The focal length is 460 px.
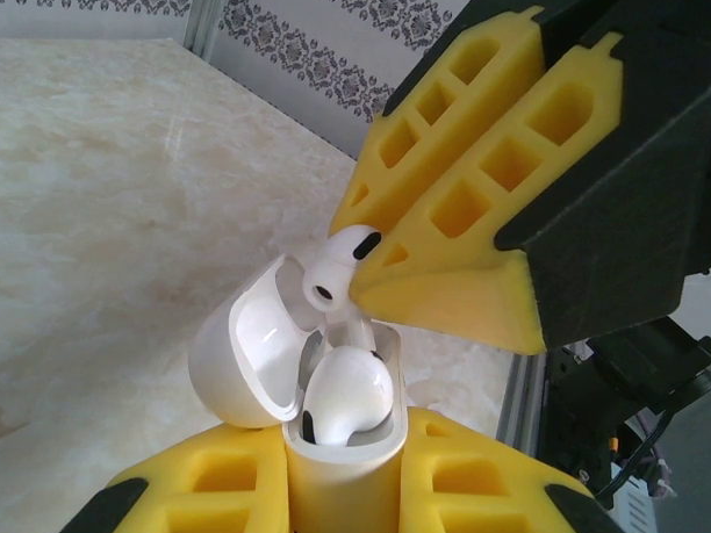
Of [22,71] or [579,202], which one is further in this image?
[22,71]

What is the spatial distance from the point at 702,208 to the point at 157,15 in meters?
0.843

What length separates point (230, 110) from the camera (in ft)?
2.154

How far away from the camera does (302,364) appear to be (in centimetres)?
8.9

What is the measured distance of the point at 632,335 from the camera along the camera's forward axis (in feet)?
1.288

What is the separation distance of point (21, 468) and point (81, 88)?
0.459 m

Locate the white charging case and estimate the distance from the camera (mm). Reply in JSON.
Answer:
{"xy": [340, 483], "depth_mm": 70}

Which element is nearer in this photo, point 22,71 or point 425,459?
point 425,459

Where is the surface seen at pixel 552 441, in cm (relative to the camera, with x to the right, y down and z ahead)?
(18.0, 16.1, 42.1)

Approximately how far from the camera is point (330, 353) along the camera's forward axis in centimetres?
7.9

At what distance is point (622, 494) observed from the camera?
0.418 metres

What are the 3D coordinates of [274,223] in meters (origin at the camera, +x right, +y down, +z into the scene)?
(-0.088, -0.047, 0.497)

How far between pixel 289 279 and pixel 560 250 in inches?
2.28

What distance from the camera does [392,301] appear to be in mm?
95

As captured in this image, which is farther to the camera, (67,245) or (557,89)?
(67,245)

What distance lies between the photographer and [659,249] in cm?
8.0

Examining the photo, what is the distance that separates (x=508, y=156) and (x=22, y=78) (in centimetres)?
59.4

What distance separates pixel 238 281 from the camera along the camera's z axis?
0.404 meters
